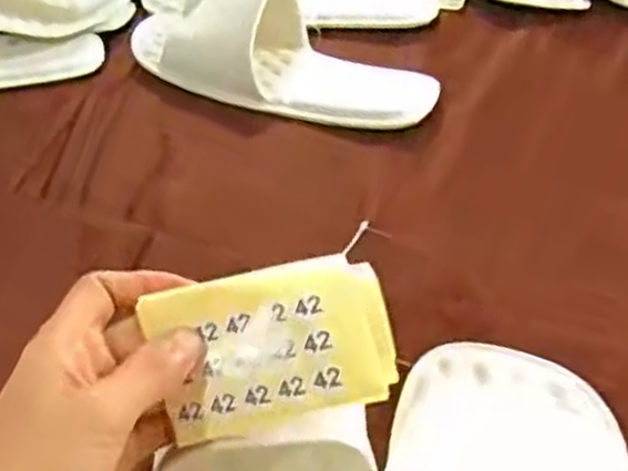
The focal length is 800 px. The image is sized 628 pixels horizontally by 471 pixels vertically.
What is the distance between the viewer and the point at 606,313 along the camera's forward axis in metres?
0.476

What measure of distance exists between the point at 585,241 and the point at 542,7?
0.979 feet

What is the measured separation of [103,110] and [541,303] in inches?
13.17

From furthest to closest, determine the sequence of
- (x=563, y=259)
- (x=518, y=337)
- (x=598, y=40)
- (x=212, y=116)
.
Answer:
(x=598, y=40), (x=212, y=116), (x=563, y=259), (x=518, y=337)

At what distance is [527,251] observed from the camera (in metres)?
0.506

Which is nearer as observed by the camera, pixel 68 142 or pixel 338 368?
pixel 338 368

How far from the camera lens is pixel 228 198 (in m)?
0.519

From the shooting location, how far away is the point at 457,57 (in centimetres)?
67.0

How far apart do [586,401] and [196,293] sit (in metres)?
0.197

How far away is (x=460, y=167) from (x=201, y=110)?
0.191m

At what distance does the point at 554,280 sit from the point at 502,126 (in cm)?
15.0

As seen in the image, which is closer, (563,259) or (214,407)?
(214,407)

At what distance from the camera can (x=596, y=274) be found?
0.498 metres

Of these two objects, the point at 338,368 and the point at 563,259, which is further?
the point at 563,259

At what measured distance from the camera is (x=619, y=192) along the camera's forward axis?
0.551 metres

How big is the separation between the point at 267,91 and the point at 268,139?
46mm

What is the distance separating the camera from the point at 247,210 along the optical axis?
512mm

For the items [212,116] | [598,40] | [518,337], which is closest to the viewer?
[518,337]

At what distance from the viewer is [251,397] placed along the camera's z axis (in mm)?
308

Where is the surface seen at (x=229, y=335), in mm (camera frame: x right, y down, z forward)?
(-34, 39, 312)

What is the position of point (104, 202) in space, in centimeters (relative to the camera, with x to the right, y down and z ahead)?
(-13.8, -2.2, 50.5)

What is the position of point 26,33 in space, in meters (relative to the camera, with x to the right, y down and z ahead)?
(-0.243, -0.169, 0.638)

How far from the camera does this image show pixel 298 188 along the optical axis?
528 mm
